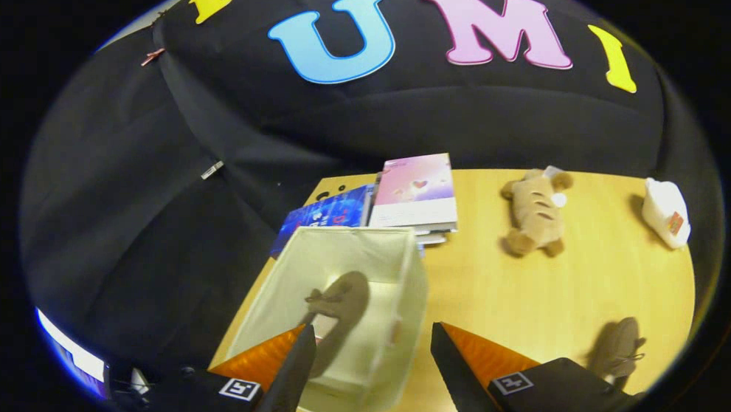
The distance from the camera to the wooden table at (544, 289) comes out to 30.5cm.
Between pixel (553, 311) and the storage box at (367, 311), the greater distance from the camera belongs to the storage box at (367, 311).
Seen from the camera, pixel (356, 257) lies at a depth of 38.7cm.
